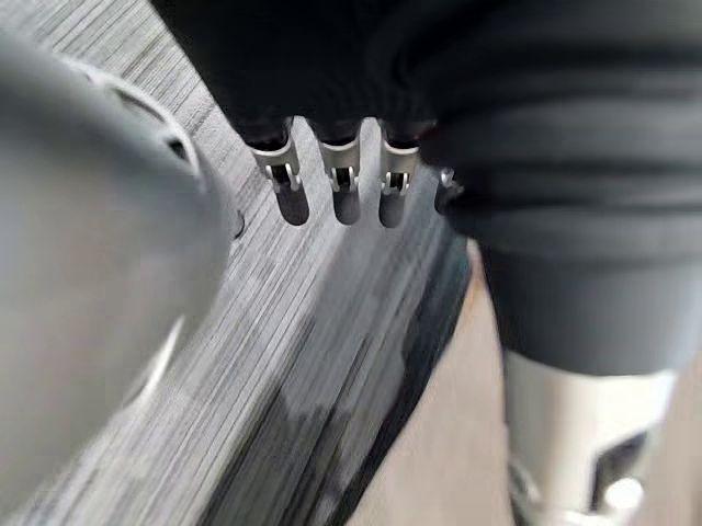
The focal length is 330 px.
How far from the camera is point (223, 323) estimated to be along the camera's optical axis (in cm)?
50.9

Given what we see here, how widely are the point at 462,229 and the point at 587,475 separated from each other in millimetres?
54

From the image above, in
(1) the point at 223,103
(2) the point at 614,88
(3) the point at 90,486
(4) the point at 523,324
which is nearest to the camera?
(2) the point at 614,88

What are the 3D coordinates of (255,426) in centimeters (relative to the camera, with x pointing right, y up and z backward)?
(-16.1, -23.5, -51.0)

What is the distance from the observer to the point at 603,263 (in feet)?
0.172

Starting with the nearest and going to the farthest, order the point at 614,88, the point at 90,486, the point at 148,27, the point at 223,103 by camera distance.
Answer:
the point at 614,88
the point at 223,103
the point at 90,486
the point at 148,27

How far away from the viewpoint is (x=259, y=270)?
0.543 m

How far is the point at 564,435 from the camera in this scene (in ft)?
0.215

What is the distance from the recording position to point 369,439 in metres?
0.576

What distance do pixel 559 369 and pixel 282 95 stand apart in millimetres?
83

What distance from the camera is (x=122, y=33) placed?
507mm

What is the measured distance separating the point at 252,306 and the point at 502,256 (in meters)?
0.512

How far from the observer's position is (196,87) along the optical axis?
545 mm

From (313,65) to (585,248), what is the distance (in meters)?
0.060

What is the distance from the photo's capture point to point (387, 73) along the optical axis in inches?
2.49

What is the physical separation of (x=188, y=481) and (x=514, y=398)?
547 mm

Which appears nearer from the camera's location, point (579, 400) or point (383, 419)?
point (579, 400)

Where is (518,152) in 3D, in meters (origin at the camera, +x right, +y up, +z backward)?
(0.025, 0.019, -0.052)

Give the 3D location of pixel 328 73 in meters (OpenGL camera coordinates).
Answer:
(-0.006, 0.040, -0.067)

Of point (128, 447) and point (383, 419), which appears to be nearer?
point (128, 447)

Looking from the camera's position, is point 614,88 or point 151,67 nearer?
point 614,88

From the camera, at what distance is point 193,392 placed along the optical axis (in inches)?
18.94
